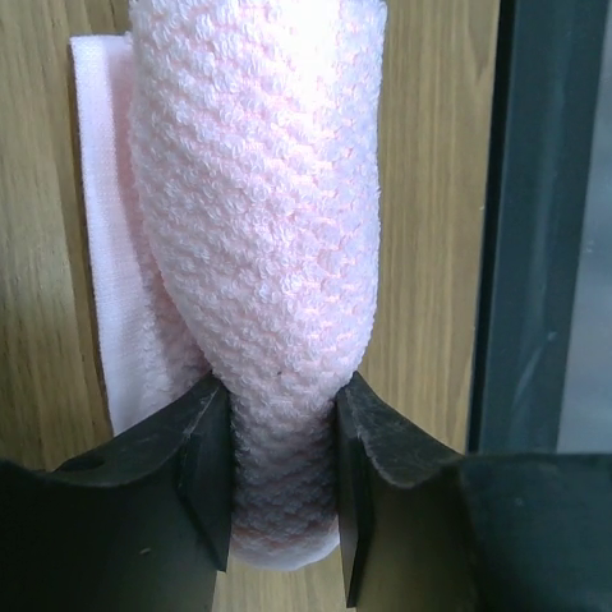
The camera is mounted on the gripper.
my fingertips and the pink towel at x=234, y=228: how far apart (centimeters)? A rough figure will do. Number only. -> 6
